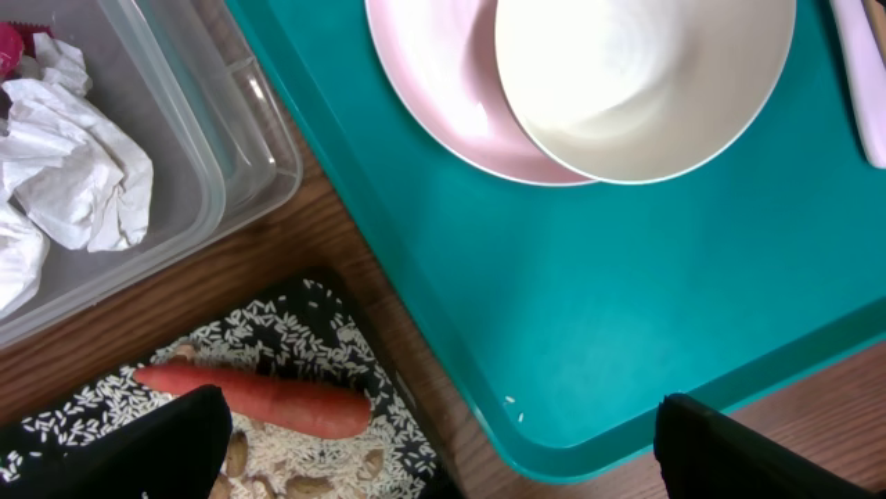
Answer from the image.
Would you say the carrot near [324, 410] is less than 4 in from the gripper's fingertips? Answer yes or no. no
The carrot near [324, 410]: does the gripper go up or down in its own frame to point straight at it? down
